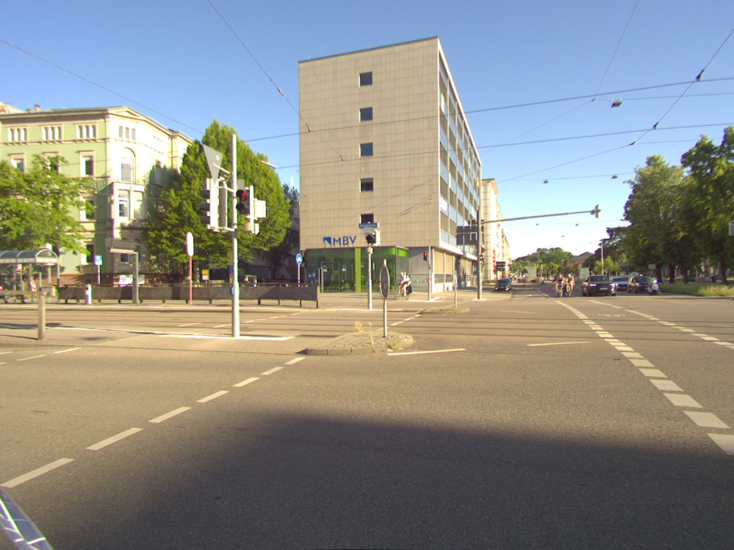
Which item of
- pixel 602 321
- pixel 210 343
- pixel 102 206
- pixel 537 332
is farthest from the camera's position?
pixel 102 206

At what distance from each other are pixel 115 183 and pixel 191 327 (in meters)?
33.9

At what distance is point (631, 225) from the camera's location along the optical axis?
2996 inches

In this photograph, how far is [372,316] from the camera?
16.8 meters

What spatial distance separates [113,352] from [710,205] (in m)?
58.3

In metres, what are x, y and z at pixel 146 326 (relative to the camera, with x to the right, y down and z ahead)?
(-7.05, 1.59, 14.56)

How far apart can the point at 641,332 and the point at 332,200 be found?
36.1 m

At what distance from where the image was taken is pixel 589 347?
839 centimetres

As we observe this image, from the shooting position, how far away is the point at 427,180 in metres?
41.7

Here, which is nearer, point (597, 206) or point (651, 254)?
point (597, 206)

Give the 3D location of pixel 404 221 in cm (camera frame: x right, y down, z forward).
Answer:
(352, -483, 4238)

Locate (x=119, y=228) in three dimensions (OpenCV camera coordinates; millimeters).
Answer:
(-21866, -3931, 40084)

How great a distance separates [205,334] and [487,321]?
8.20m

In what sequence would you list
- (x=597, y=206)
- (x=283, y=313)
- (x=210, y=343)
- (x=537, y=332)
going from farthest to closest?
1. (x=597, y=206)
2. (x=283, y=313)
3. (x=537, y=332)
4. (x=210, y=343)

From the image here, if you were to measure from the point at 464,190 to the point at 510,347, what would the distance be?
58.6 metres

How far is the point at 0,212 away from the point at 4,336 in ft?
102

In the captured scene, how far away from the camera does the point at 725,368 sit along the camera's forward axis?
6.33 m

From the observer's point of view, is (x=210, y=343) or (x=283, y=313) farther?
(x=283, y=313)

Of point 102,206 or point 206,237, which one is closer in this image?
point 206,237

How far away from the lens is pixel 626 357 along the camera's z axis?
7.41 m

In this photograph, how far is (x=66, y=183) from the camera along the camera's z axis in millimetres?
36088

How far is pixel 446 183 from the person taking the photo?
159ft

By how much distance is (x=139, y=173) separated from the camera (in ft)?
140
